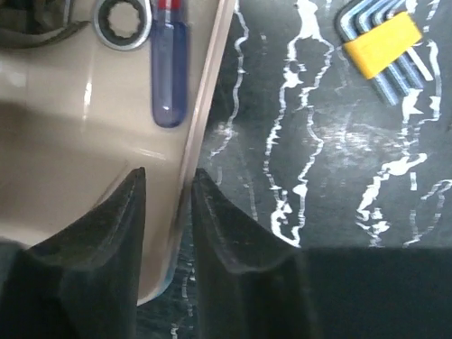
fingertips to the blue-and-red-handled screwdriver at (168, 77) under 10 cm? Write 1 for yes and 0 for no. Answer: 1
